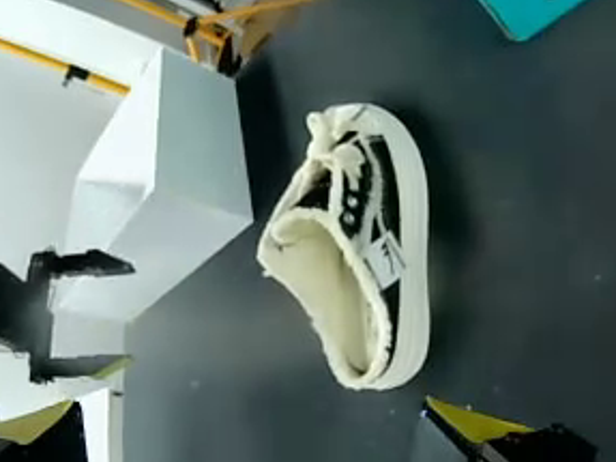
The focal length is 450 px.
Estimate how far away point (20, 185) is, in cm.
168.7
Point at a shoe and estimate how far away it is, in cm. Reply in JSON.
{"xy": [355, 237], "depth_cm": 31.7}
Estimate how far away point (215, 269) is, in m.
0.619
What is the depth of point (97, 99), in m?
2.068
